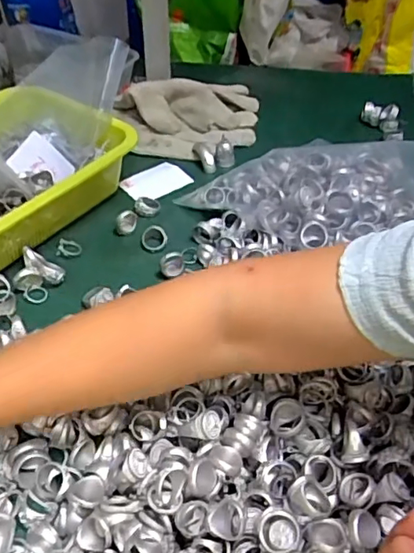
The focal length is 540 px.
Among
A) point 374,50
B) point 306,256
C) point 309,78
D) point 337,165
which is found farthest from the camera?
point 374,50

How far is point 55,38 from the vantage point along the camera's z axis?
0.872 meters

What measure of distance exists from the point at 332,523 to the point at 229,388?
4.77 inches

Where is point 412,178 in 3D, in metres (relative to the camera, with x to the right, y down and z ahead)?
(0.215, -0.102, 0.553)

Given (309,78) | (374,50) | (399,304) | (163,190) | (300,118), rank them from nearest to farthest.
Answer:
(399,304), (163,190), (300,118), (309,78), (374,50)

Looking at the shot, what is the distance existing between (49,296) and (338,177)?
0.305 metres

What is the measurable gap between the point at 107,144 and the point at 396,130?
38.1cm

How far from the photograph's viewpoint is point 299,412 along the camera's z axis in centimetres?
37.9

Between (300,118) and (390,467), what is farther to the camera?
(300,118)

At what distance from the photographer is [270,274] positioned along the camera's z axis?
0.319 meters

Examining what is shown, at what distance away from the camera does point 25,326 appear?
457 millimetres

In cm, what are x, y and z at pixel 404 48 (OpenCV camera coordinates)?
(56.6, -65.4, 152.9)

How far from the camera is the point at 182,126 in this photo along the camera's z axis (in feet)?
2.304

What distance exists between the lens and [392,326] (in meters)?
0.279

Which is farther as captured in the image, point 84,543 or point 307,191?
point 307,191

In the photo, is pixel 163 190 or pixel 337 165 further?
pixel 163 190

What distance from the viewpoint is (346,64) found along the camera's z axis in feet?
5.303

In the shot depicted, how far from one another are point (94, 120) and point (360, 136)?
0.346 m

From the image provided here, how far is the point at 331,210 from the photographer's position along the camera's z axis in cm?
50.5

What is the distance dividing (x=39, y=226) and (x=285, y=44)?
1158 mm

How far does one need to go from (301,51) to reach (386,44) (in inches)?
9.42

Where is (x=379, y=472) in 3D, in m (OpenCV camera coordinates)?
(0.114, 0.130, 0.348)

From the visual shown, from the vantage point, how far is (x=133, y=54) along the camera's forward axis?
770 millimetres
